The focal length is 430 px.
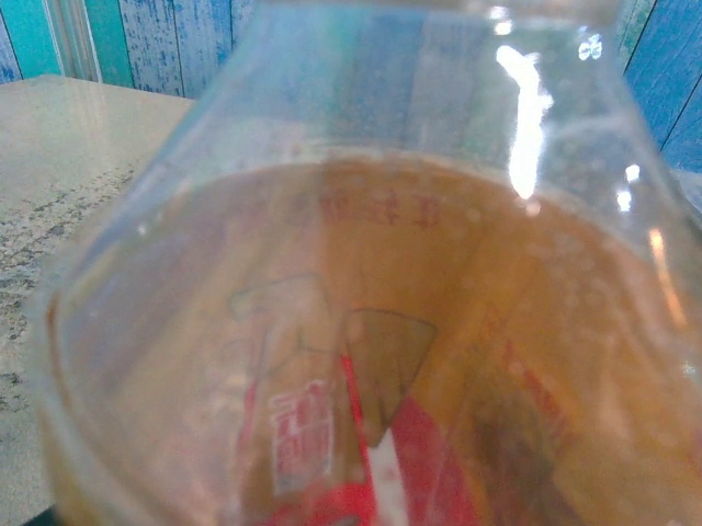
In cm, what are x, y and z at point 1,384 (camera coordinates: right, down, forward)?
(-15.2, 5.2, 18.4)

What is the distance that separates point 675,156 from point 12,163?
2.352 feet

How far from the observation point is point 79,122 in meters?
0.444

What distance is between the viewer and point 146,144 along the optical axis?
16.35 inches

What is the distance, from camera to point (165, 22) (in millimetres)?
572

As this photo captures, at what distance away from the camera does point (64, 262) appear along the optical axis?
24.4cm

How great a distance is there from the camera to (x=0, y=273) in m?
0.241

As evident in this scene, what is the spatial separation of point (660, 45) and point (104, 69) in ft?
2.399

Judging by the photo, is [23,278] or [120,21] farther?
[120,21]

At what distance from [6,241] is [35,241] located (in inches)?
0.64

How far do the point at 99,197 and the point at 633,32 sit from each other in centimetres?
56.8

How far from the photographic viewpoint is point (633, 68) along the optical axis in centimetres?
49.2

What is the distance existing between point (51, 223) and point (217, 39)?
1.284ft

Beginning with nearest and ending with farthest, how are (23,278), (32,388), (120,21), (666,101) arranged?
(32,388)
(23,278)
(666,101)
(120,21)

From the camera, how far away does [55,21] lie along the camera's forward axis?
0.571m

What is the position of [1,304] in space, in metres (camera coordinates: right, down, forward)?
(-0.184, 0.021, 0.221)

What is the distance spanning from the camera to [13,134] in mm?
398

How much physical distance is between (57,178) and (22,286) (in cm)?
14.3

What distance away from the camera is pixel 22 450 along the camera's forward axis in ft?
0.530

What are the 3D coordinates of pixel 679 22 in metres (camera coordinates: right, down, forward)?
(0.354, -0.262, 0.461)

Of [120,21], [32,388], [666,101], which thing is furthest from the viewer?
[120,21]

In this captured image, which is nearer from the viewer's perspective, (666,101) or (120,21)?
(666,101)
